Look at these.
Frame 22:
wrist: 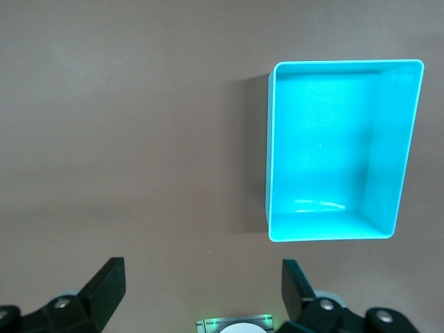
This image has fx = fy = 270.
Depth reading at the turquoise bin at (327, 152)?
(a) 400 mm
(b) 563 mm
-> b
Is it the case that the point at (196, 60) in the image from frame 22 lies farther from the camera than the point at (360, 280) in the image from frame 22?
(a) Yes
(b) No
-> b
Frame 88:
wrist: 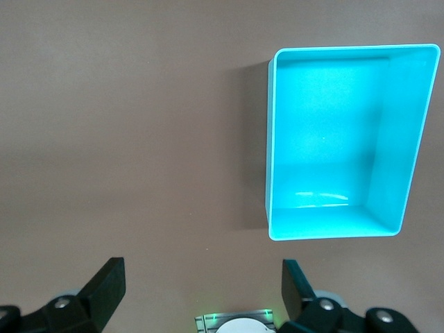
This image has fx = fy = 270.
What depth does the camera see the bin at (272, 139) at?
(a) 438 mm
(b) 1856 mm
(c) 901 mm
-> a
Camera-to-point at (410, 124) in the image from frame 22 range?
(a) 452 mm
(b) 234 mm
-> a
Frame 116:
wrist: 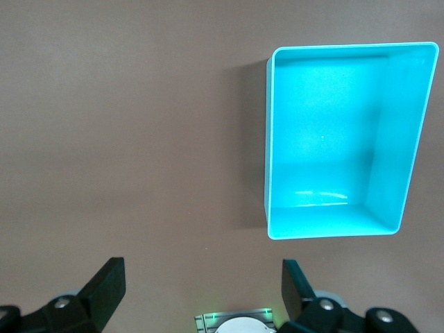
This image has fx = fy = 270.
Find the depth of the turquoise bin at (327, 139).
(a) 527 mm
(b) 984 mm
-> a
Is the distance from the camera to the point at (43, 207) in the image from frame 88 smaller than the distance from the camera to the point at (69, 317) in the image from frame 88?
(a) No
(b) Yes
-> a
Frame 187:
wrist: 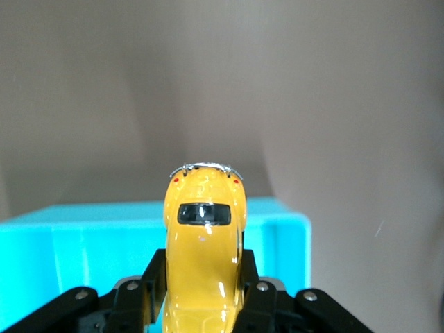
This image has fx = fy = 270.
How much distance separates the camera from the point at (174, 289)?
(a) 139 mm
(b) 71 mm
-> a
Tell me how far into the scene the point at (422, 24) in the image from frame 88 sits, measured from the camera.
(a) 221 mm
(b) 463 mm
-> b
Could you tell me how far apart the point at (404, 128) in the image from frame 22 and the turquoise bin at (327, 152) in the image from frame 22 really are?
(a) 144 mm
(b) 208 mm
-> a
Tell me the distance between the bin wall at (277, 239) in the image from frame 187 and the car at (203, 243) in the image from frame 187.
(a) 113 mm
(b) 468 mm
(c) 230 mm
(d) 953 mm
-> c
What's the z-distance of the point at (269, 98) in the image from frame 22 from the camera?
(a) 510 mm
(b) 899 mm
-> a
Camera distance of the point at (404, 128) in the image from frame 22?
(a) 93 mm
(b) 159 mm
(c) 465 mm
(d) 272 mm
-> c
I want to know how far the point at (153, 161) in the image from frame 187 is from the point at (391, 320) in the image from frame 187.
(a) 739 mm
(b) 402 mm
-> b
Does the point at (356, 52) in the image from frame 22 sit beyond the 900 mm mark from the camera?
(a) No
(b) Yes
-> a
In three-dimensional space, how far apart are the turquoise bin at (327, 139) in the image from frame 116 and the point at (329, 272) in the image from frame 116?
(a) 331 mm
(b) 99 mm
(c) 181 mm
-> a
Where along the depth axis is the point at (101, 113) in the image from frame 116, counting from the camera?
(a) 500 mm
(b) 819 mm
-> a
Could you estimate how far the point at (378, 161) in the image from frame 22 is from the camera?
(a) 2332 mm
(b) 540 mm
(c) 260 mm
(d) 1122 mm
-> b
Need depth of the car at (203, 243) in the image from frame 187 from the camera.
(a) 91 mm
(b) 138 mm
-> b
